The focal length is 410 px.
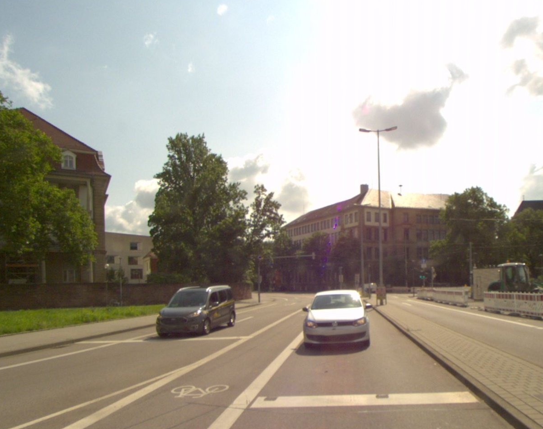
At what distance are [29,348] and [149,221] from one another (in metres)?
67.3

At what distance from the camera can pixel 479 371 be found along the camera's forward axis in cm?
624

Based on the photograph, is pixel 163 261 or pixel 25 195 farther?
pixel 163 261

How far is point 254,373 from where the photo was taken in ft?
25.9

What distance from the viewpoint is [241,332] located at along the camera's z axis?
1582cm

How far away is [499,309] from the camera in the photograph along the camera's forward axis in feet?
64.4

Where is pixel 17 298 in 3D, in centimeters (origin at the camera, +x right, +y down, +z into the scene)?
(-2124, 730, 3703)

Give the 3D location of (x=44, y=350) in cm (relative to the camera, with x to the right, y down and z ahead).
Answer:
(-692, 423, 1307)

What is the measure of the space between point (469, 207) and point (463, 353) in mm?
77210

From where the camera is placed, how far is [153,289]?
4260 centimetres

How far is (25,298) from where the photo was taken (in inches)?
1465

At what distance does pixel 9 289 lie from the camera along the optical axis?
36.9 metres

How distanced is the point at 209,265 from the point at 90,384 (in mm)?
43100

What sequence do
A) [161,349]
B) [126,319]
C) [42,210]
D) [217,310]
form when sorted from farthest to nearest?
[42,210] → [126,319] → [217,310] → [161,349]

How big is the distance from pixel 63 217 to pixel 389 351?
120 ft

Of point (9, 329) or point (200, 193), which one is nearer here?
point (9, 329)

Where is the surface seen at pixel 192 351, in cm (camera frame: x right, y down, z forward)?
(-224, 392, 1168)

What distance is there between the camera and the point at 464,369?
21.1ft

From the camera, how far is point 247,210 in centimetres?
5493

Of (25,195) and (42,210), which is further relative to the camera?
(42,210)

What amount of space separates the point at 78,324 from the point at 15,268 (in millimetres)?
34966

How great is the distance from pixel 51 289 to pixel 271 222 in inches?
989

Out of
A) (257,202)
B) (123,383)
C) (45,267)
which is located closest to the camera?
(123,383)
